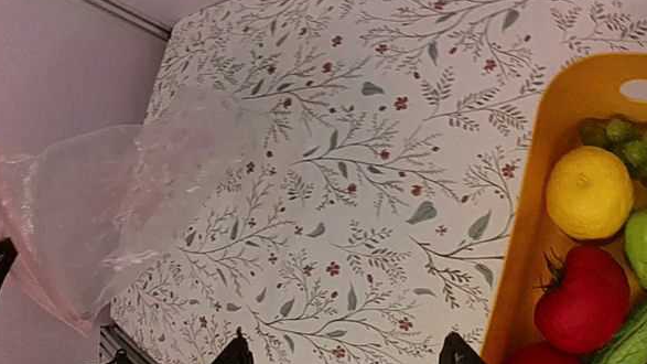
### Across and up/down, how far is the basket near column 584, row 92 from where the TCP is pointing (m)?
Right 0.182 m; up 0.033 m.

### Right or left: which way to slide the gripper toward the tomato near column 582, row 309?
Right.

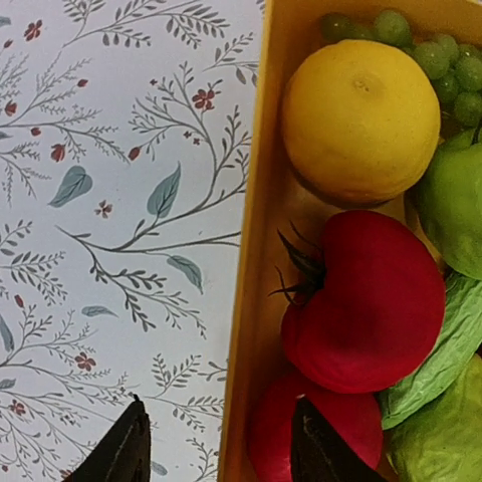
### Across and up/down, how far is the yellow basket near column 276, row 201 from where the TCP is pointing (m)?
Right 0.030 m; up 0.033 m.

